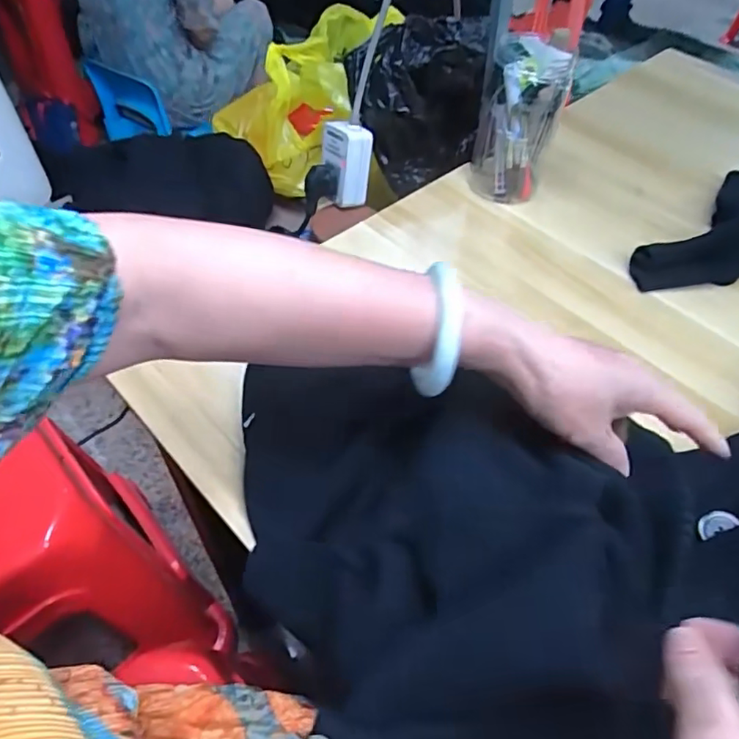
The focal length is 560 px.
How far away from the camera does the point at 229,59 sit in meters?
1.598

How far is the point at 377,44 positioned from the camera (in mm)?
642

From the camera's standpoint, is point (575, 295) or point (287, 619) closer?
point (287, 619)

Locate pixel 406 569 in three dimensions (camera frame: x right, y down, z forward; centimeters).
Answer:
(2.0, 10.7, 30.2)

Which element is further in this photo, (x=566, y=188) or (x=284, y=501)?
(x=566, y=188)

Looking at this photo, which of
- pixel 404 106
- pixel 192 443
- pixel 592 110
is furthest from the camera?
pixel 592 110

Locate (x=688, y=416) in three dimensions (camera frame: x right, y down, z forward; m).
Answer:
(0.169, 0.025, 0.299)

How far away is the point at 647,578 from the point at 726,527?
10.9 centimetres

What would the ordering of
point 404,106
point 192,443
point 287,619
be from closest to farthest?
point 287,619 < point 192,443 < point 404,106

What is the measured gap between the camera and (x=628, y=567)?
27.9 cm

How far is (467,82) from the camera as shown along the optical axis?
665 mm

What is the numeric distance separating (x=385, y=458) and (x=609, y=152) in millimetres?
562

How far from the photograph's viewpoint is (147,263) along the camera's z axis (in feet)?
0.871

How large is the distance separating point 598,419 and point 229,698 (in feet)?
1.215

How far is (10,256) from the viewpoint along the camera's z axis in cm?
20.1

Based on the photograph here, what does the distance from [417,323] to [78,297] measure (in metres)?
0.149

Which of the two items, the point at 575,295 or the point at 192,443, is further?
the point at 575,295

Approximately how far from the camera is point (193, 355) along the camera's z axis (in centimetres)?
30.1

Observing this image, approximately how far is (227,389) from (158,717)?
25.0 centimetres

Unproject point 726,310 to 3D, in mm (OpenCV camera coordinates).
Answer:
(354, -58, 558)

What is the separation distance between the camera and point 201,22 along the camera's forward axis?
137.7 cm

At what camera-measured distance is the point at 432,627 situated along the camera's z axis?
0.940 feet

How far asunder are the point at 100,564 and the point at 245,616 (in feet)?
1.512
